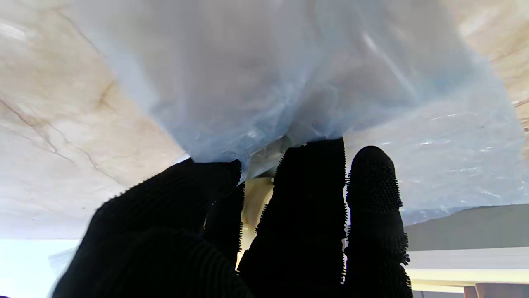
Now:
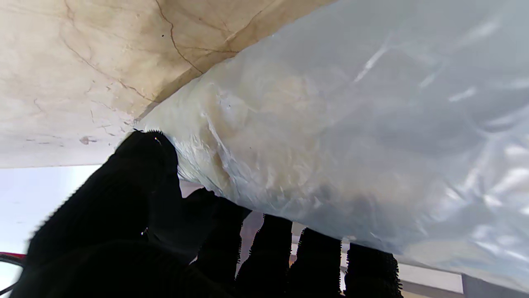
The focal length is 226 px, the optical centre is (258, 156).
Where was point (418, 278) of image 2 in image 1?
out of view
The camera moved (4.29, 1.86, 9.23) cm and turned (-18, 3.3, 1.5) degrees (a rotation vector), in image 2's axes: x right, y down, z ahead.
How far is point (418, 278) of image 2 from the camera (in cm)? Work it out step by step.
In image 1: out of view, so can't triangulate
Estimated depth ≈ 37.6 cm
